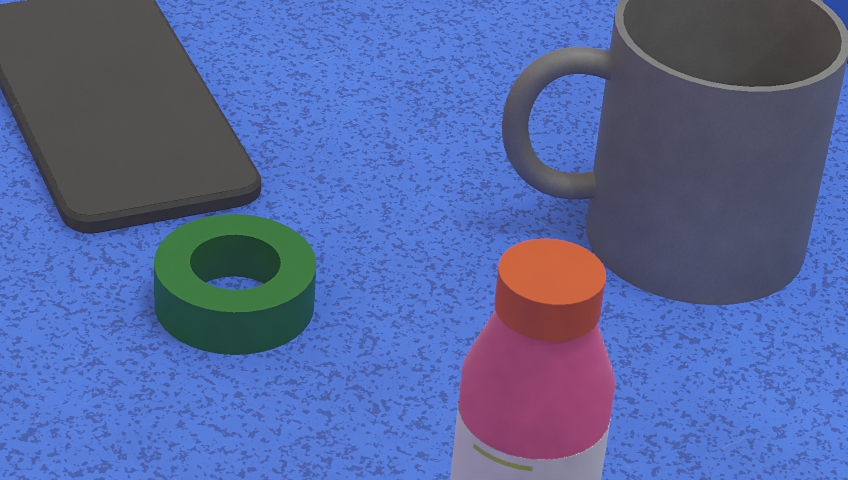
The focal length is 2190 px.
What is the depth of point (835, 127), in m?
0.90
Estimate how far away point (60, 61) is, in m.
0.89
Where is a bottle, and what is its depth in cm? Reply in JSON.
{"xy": [538, 372], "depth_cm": 60.6}
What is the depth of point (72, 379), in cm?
74.4
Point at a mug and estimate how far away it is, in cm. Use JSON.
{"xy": [696, 146], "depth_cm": 76.2}
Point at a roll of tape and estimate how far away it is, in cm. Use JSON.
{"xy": [230, 309], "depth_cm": 75.0}
